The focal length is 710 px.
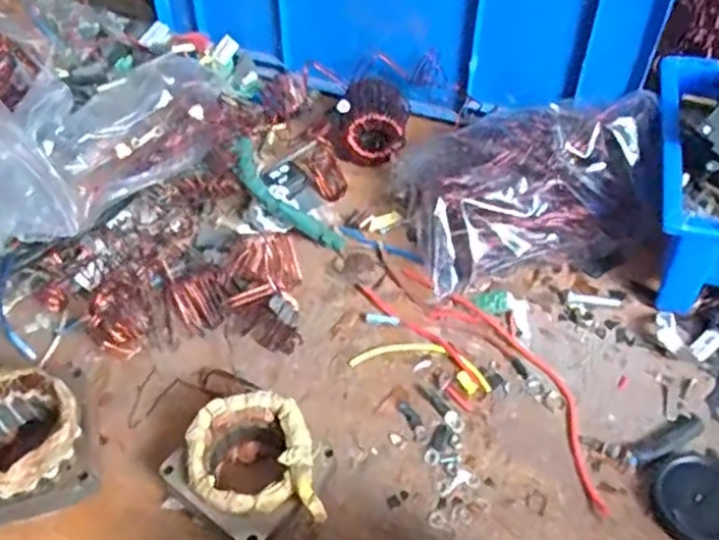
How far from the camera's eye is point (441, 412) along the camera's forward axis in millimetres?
460

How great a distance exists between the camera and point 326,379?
0.482m

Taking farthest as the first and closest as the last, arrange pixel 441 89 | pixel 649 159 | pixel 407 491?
pixel 441 89 > pixel 649 159 > pixel 407 491

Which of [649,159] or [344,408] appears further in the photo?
[649,159]

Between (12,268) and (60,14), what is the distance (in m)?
0.354

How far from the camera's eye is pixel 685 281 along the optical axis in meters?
0.488

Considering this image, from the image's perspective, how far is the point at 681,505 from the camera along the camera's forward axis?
1.349ft

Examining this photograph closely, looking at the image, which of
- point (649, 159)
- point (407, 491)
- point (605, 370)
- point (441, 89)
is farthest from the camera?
point (441, 89)

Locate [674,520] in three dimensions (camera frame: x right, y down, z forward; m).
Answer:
(0.180, 0.143, 0.408)

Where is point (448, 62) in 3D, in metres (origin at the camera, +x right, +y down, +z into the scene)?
(0.080, -0.186, 0.643)

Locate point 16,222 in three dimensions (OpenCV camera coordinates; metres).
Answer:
(-0.226, -0.031, 0.472)

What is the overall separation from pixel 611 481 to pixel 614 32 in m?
0.338

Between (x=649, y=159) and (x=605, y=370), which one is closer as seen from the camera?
(x=605, y=370)

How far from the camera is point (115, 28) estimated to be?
72.3cm

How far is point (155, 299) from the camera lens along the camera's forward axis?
49.9 centimetres

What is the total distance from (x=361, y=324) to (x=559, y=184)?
183mm

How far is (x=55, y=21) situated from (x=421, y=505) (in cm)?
62.0

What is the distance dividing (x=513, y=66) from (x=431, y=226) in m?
0.201

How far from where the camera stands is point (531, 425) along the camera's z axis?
45.8 centimetres

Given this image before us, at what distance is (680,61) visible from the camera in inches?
23.10

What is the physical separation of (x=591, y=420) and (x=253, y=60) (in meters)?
0.459

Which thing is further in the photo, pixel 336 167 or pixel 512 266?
pixel 336 167

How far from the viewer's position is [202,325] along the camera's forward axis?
1.649 feet
